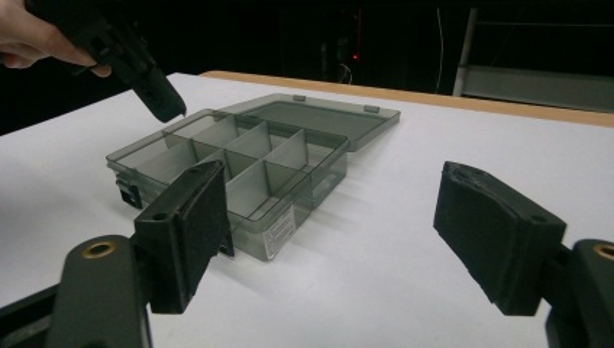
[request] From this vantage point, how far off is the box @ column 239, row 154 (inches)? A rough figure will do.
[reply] 11 inches
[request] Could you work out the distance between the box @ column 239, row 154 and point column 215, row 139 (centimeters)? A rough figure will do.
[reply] 7 centimeters
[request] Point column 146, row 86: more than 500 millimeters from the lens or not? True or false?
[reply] false
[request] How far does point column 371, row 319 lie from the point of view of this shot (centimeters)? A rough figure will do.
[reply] 19 centimeters
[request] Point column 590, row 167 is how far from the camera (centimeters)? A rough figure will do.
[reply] 29 centimeters
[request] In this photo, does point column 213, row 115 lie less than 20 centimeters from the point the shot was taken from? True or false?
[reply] false
